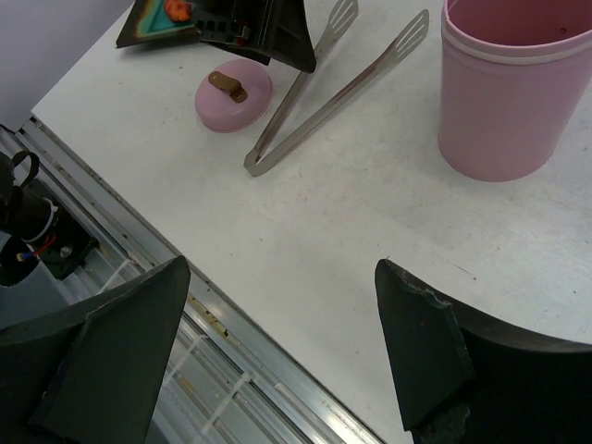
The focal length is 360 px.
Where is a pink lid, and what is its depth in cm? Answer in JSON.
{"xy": [223, 113], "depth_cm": 46.3}
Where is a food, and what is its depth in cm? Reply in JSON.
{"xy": [179, 13], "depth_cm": 58.6}
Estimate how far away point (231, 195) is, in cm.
43.7
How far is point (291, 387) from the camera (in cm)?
33.4
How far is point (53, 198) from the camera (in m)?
0.533
